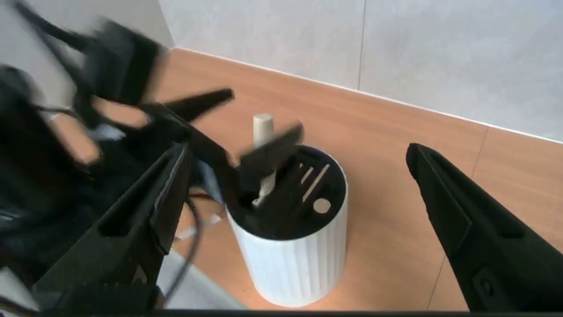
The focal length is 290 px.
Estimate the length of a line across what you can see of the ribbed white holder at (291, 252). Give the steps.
Physical size ≈ 12.6 cm
Edges: (246, 264), (345, 239)
Apparent size = sqrt((345 - 246)^2 + (264 - 239)^2) = 102 px
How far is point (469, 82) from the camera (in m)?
0.595
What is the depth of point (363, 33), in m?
0.661
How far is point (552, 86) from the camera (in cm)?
51.8
